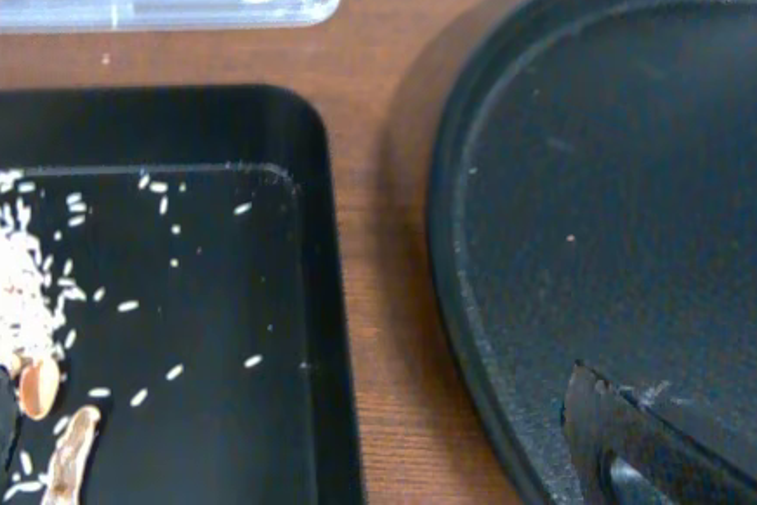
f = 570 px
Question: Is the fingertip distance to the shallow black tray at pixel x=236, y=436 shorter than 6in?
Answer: Yep.

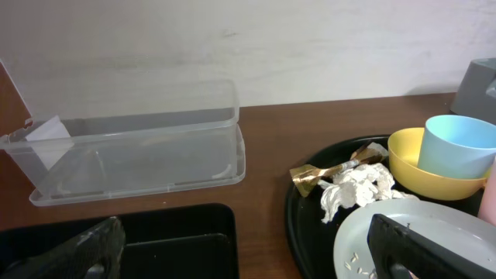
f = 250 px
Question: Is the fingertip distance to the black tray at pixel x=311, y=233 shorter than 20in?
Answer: Yep.

